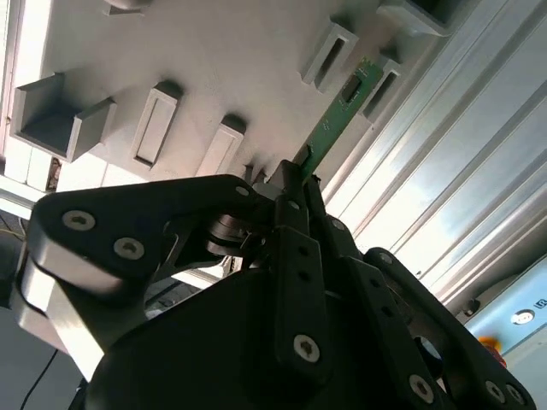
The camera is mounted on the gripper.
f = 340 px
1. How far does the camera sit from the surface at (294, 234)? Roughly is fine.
10 cm
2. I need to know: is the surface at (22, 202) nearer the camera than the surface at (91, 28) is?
no
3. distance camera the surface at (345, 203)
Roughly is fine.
27 cm
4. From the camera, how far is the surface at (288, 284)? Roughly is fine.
8 cm
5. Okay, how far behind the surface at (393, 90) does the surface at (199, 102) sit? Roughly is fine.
3 cm
